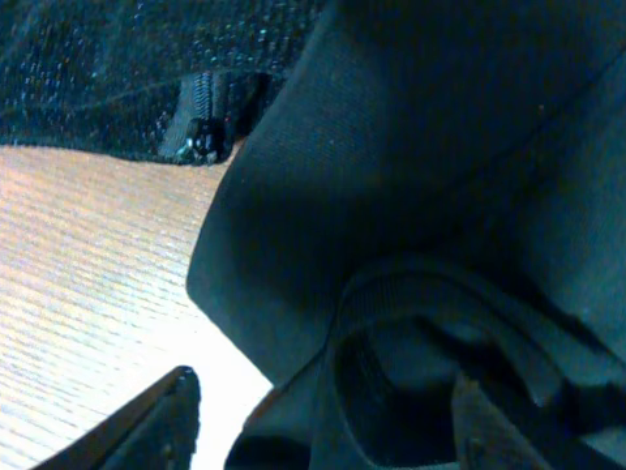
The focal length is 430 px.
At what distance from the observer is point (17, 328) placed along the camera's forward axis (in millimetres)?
174

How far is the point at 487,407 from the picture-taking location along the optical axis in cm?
8.1

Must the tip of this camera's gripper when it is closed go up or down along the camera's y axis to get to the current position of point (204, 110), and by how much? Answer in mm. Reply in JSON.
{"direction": "up", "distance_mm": 72}

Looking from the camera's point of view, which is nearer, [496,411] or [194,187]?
[496,411]

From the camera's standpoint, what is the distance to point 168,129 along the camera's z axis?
0.131 metres

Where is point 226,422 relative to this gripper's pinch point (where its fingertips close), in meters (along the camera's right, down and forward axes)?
(-0.035, 0.042, 0.076)

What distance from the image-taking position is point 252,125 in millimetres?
153

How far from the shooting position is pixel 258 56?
0.101 m

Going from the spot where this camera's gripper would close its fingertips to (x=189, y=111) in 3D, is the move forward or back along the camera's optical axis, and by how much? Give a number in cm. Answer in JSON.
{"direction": "forward", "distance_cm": 3.3}

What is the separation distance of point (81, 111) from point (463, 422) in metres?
0.139

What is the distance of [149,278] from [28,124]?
6.9cm

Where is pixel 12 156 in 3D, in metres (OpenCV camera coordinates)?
(-0.124, -0.033, 0.175)

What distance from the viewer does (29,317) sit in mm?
174

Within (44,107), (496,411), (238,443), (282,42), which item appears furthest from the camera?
(238,443)

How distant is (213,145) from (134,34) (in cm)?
3.7

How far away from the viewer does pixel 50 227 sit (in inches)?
6.86

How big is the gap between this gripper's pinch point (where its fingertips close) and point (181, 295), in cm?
9.4

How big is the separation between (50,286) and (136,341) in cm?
4.2

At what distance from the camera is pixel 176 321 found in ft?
0.564

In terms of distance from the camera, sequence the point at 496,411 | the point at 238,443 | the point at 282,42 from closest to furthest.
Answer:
the point at 496,411, the point at 282,42, the point at 238,443

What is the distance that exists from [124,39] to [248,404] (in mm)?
136

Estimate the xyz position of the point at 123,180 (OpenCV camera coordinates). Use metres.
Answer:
(-0.078, -0.022, 0.174)

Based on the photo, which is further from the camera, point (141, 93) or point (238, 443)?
point (238, 443)

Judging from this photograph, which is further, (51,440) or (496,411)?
(51,440)

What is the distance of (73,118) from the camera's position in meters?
0.134

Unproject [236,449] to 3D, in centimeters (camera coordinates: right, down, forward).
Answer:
(-3.0, 8.4, 16.5)

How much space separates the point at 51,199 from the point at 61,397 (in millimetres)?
81
